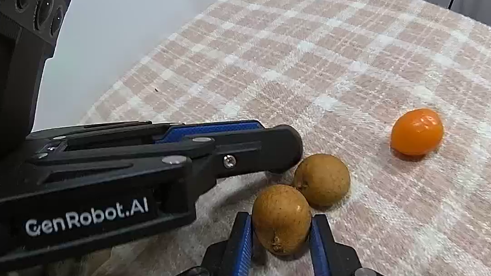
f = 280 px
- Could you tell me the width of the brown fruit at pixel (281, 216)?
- Just about 2.4 centimetres.
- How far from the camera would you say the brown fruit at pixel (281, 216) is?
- Approximately 11.0 centimetres.
